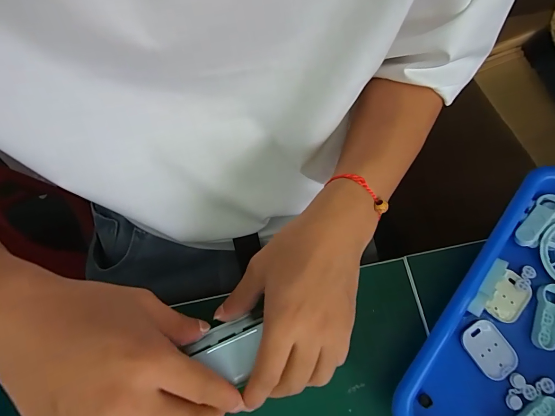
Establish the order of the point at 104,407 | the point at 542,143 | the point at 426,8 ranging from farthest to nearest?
1. the point at 542,143
2. the point at 426,8
3. the point at 104,407

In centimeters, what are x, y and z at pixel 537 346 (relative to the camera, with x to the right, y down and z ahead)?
(19.7, 10.5, 24.2)

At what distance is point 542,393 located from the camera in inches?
9.07

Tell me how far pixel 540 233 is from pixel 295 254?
21.1 cm

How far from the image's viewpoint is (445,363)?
243mm

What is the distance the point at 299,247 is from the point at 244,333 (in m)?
0.07

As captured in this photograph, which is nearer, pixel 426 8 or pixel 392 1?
pixel 392 1

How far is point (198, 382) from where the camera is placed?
0.18 m

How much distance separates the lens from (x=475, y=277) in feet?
0.79

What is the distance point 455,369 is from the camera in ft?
0.79

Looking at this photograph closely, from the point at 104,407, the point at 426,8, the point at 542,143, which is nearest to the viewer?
the point at 104,407

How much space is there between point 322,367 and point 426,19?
0.806 feet

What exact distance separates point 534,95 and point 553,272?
52.7 centimetres

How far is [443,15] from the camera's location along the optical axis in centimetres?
21.9

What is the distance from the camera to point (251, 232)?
12.27 inches

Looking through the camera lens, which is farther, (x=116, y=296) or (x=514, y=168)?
(x=514, y=168)

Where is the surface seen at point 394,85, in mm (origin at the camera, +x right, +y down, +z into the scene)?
(95, -99, 262)

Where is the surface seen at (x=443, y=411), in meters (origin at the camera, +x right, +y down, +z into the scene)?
(0.120, 0.146, 0.233)

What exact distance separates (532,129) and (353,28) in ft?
2.05

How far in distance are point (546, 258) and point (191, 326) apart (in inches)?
11.15

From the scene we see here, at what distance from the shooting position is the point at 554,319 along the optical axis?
0.24 metres

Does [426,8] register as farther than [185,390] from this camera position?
Yes

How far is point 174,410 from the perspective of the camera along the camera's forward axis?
0.18m
